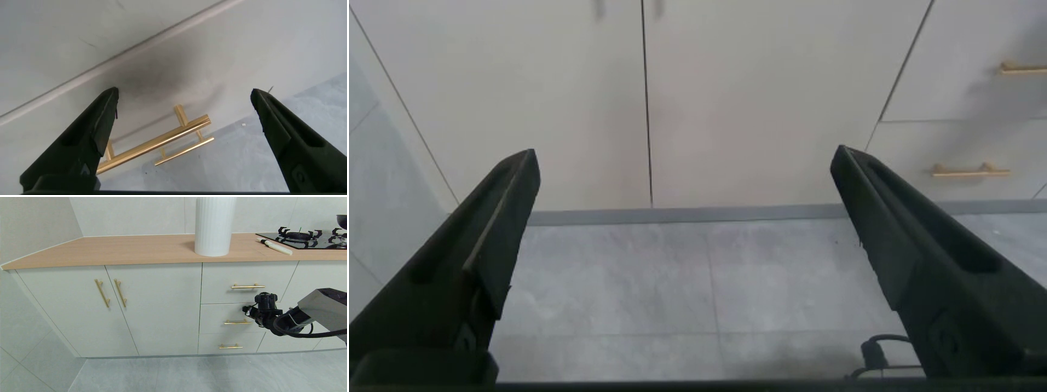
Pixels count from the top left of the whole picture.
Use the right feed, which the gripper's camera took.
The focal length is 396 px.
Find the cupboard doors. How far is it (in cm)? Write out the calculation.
Location: (757, 65)
Endpoints: (648, 82), (892, 82)
Span in pixels = 892 - 648 = 244 px
Real span: about 41.9 cm
Depth = focal length * real span / span in pixels = 396 * 41.9 / 244 = 68.0 cm
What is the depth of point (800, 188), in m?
0.862
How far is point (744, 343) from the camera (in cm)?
79.1
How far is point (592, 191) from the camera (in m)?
0.844
